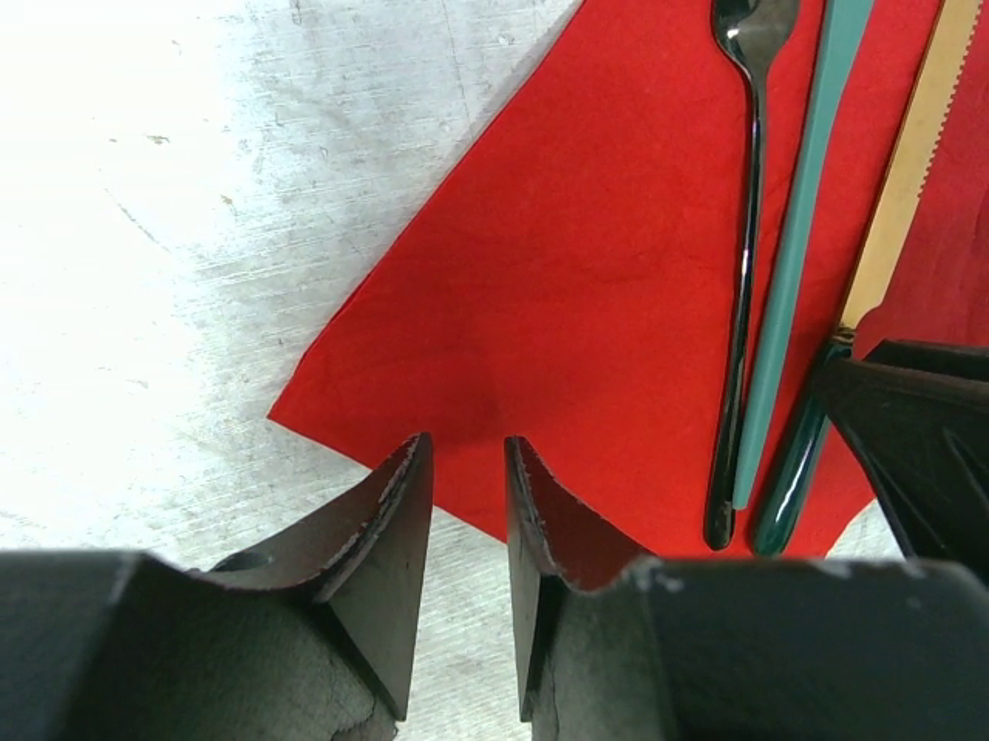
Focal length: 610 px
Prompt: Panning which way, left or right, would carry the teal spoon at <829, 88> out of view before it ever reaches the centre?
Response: left

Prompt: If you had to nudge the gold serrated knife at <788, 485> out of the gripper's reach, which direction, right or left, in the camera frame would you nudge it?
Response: right

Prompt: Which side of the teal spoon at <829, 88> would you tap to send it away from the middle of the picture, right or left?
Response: left

